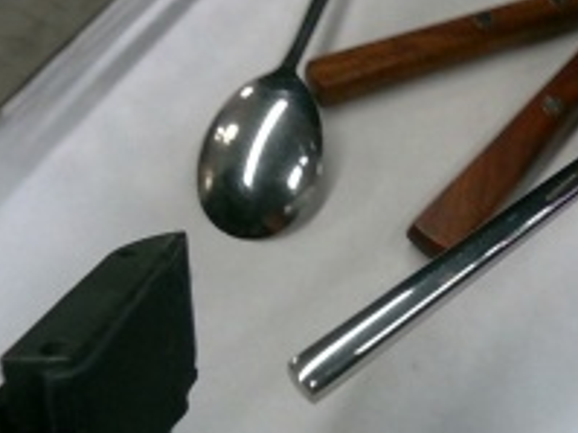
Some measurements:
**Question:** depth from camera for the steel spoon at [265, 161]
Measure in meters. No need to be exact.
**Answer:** 0.18 m.

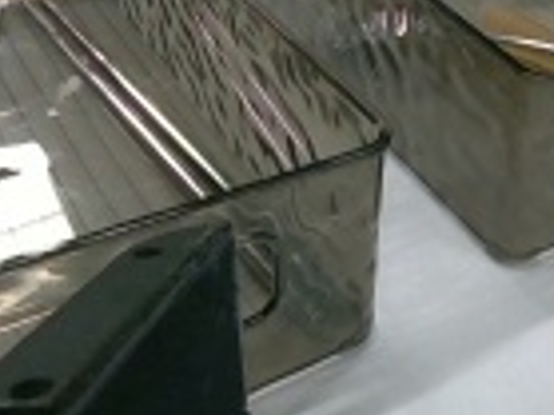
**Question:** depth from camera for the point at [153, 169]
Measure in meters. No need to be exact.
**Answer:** 0.33 m.

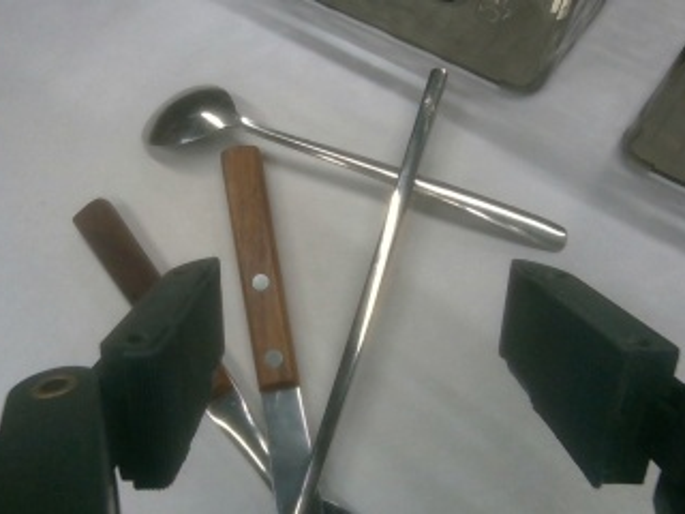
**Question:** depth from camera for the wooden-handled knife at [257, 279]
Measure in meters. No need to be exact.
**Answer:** 0.16 m.

